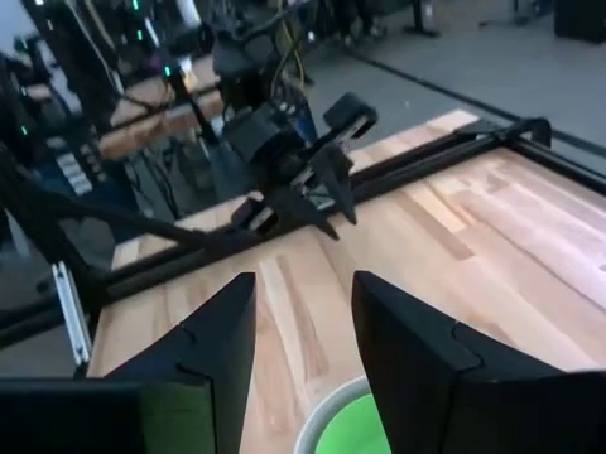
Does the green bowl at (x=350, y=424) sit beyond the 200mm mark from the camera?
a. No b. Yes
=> b
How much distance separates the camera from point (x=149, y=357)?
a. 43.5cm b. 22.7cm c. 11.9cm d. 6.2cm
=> d
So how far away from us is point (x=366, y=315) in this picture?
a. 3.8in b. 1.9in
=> a
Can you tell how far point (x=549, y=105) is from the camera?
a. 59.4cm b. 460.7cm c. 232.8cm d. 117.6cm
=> c
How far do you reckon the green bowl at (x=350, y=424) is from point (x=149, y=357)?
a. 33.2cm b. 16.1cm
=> a
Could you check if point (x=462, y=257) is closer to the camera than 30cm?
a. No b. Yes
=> a
